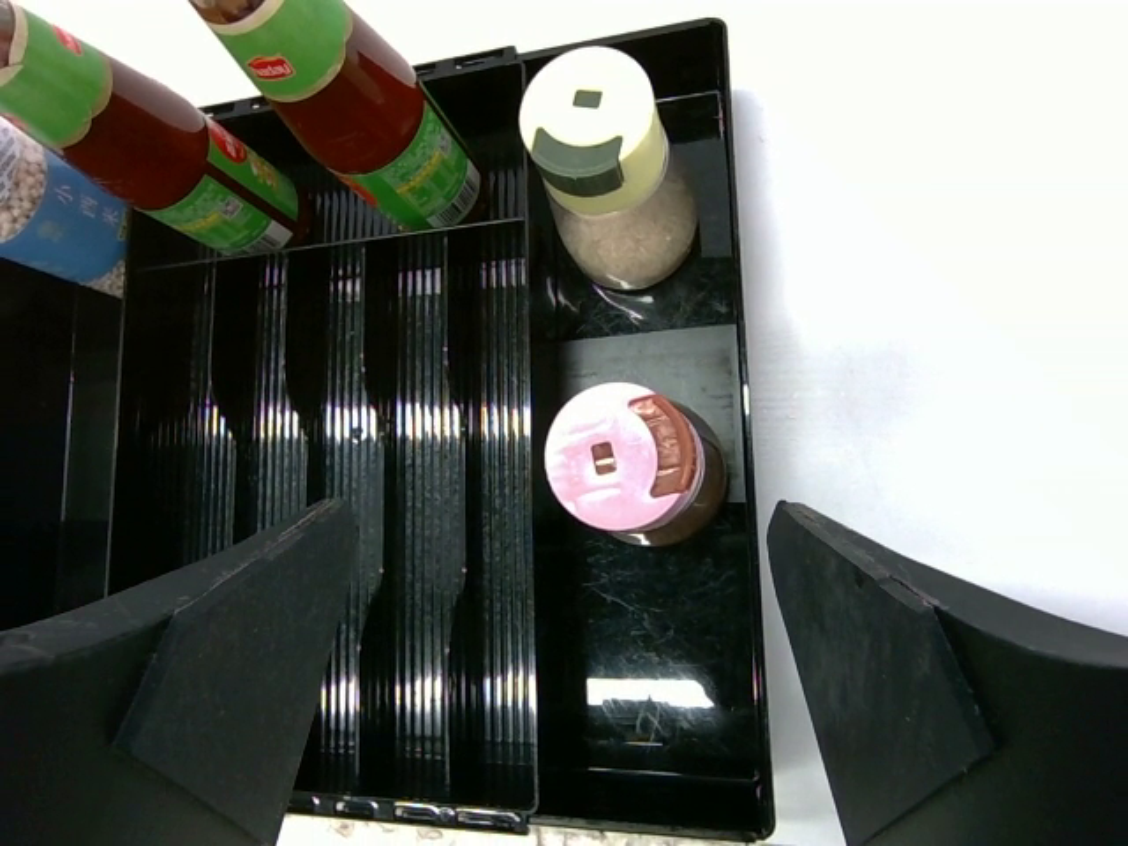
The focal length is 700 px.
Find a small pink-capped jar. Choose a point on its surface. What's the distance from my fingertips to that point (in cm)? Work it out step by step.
Where the fingertips would meet: pixel (558, 517), depth ≈ 14.9 cm
Small pink-capped jar: pixel (631, 462), depth ≈ 21.3 cm
Forward = object depth - fingertip depth = 21.3 - 14.9 = 6.4 cm
Right of the fingertips ≈ 2.3 cm
Down from the fingertips ≈ -0.8 cm
Straight-line distance = √(forward² + right² + down²) = √(6.4² + 2.3² + (-0.8)²) = 6.8 cm
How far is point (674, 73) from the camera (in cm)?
31.7
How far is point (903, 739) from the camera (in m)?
0.089
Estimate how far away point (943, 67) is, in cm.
31.0
